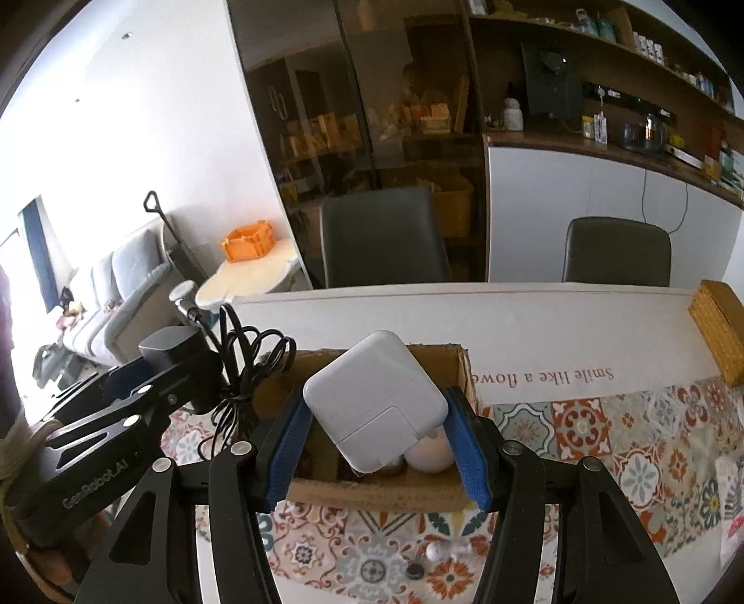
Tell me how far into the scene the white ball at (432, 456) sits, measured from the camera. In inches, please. around 11.9 inches
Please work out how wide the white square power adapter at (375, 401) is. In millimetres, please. around 40 millimetres
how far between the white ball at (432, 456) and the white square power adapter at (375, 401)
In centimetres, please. around 25.5 centimetres
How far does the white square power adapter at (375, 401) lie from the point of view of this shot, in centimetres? around 9.5 centimetres
